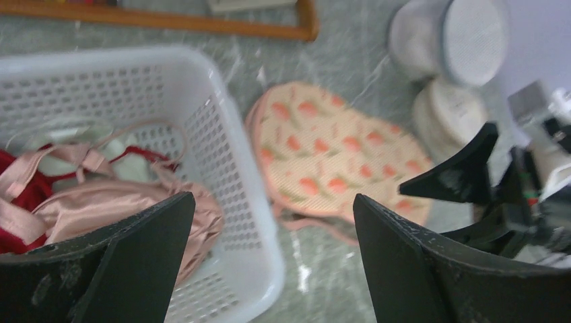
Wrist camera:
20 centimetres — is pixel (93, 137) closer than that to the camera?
No.
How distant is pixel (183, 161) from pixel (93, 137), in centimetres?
9.6 centimetres.
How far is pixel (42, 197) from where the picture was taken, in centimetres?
25.0 centimetres.
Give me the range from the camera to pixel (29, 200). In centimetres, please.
23.9 centimetres.
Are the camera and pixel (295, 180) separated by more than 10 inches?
Yes.
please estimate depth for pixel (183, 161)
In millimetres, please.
355 millimetres.
